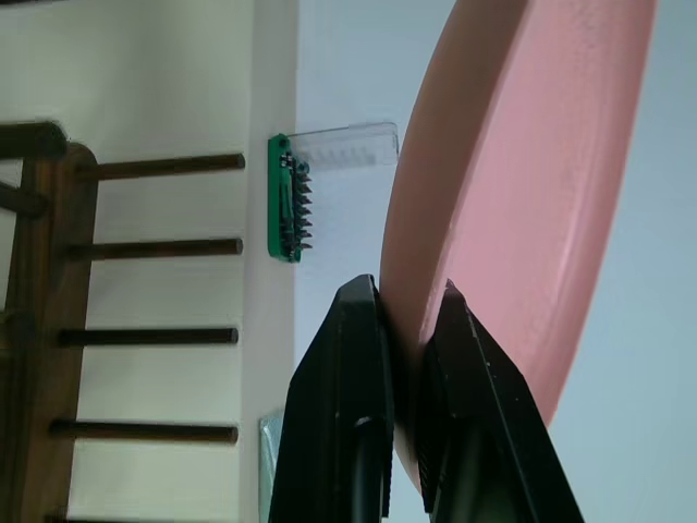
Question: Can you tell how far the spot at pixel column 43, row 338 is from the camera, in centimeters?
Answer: Around 18.7 centimeters.

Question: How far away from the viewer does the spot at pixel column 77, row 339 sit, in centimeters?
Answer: Around 19.6 centimeters.

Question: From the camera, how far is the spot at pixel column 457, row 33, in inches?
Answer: Around 2.8 inches.

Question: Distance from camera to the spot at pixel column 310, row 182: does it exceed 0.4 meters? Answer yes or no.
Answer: Yes.

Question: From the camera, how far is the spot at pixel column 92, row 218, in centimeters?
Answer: Around 21.7 centimeters.

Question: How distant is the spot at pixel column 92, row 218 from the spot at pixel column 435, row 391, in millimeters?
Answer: Around 213 millimeters.

